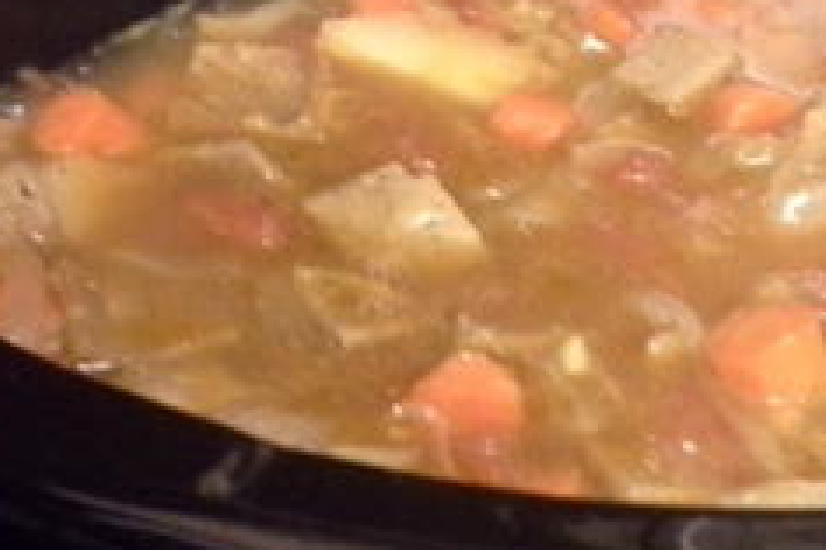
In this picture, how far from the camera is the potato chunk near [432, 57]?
67.7 centimetres
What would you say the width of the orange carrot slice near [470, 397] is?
1.8 centimetres
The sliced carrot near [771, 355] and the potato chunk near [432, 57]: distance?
11.1 centimetres
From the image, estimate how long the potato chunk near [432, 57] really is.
4.2 centimetres
